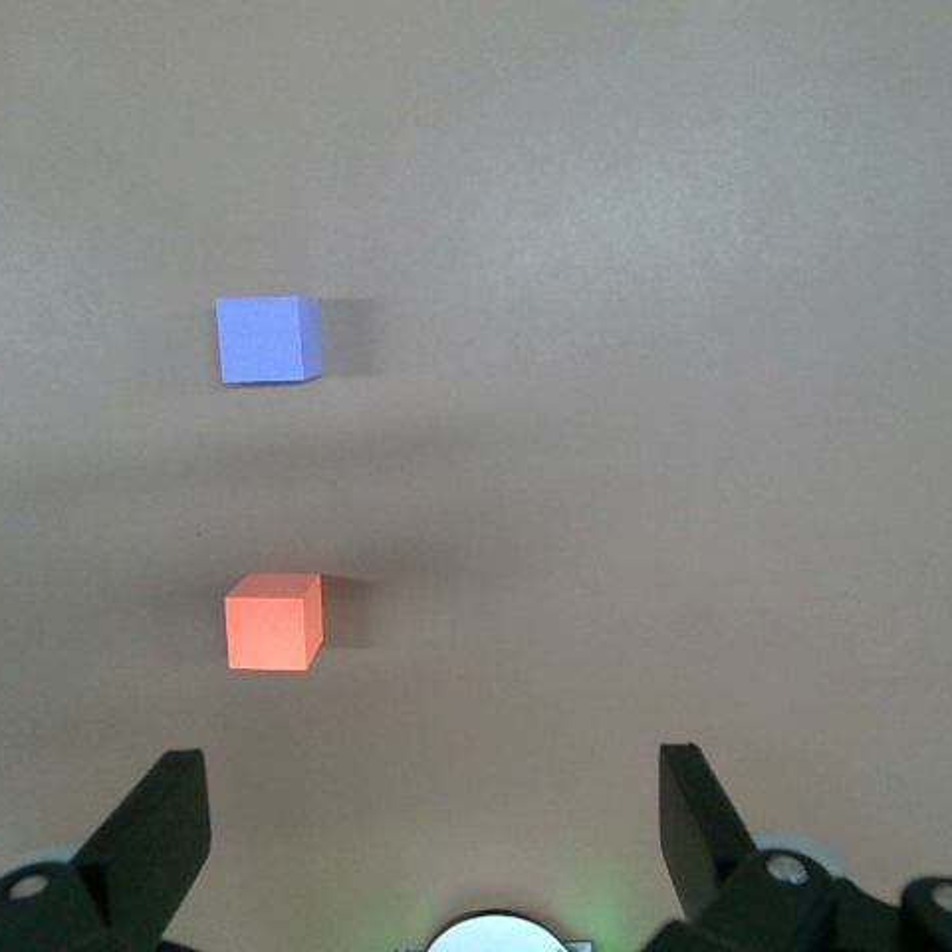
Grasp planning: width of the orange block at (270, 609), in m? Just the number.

0.074

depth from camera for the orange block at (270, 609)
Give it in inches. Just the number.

23.6

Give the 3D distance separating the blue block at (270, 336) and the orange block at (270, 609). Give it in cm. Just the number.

21.2

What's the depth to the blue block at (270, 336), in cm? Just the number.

54.5

